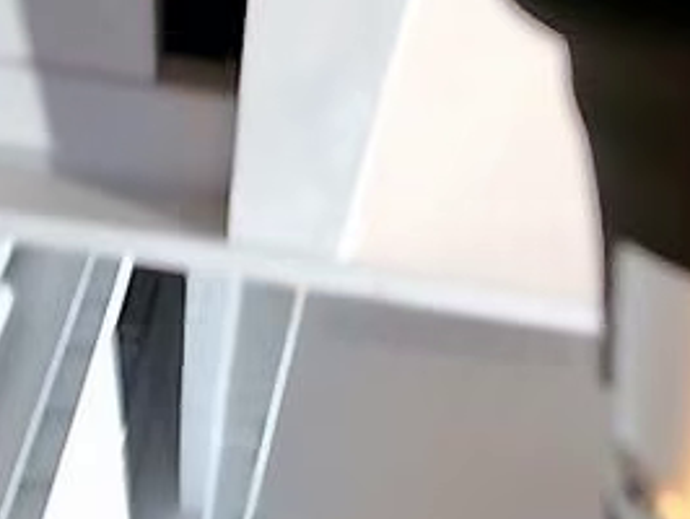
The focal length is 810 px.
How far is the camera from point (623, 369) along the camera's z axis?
87 mm

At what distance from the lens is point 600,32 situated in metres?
0.066

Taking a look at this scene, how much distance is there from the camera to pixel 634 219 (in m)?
0.077

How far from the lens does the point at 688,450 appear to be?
0.085 metres

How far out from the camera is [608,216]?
0.267ft
